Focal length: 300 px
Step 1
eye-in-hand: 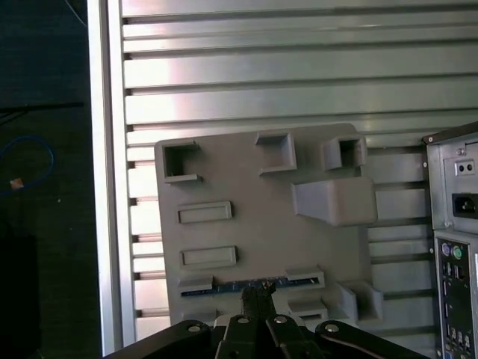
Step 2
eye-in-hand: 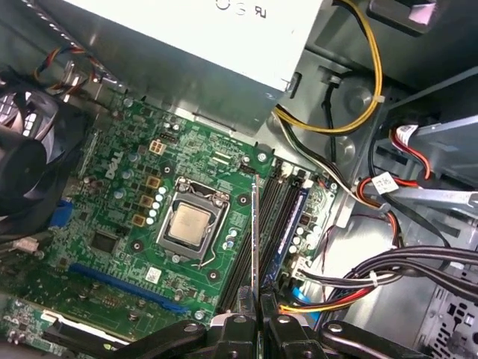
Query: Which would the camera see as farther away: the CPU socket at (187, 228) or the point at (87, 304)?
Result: the CPU socket at (187, 228)
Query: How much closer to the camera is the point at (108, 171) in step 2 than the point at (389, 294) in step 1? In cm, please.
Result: 5.3 cm
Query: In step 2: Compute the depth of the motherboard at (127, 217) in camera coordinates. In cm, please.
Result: 27.1 cm
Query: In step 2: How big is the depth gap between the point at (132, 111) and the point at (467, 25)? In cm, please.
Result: 9.3 cm
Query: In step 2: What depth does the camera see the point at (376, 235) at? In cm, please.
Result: 29.8 cm
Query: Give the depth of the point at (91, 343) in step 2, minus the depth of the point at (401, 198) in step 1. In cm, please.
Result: -12.2 cm
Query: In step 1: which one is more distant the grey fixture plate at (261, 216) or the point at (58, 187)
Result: the point at (58, 187)
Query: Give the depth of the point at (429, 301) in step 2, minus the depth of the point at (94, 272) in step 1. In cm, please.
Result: -82.2 cm
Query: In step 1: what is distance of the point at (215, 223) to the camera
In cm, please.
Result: 31.1 cm
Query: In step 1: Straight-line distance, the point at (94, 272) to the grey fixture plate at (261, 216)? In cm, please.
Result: 104.4 cm
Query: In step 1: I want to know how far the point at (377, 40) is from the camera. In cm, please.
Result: 32.8 cm
